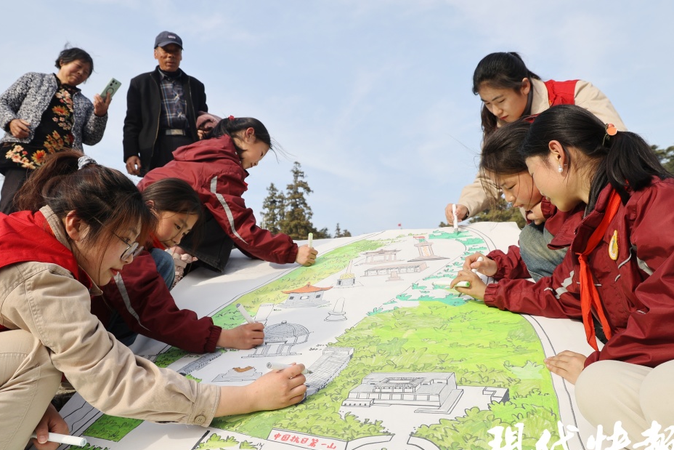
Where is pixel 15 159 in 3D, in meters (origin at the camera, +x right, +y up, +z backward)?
(-2.00, 0.41, -3.17)

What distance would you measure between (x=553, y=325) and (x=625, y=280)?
50 cm

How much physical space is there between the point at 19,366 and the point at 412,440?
105cm

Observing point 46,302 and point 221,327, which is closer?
point 46,302

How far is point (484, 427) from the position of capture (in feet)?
4.43

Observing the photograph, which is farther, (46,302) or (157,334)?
(157,334)

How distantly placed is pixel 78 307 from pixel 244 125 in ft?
7.28

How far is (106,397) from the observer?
1.36 meters

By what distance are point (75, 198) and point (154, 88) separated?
9.02 feet

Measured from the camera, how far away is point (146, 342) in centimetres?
230

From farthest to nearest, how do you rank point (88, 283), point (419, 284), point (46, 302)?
point (419, 284), point (88, 283), point (46, 302)

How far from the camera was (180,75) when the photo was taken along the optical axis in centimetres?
408

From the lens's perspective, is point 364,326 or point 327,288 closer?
point 364,326

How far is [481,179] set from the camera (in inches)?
135

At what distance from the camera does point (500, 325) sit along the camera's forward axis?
2.02m

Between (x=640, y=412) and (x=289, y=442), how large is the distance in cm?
88

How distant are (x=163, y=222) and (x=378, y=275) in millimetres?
1186

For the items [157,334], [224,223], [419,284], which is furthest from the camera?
[224,223]

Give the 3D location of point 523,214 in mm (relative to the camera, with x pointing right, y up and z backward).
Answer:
(966, 52, -2679)

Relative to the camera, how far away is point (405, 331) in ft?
6.75

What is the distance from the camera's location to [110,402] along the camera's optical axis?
137cm

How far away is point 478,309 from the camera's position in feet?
7.27

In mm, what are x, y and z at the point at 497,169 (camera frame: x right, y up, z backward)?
(691, 237, -2219)
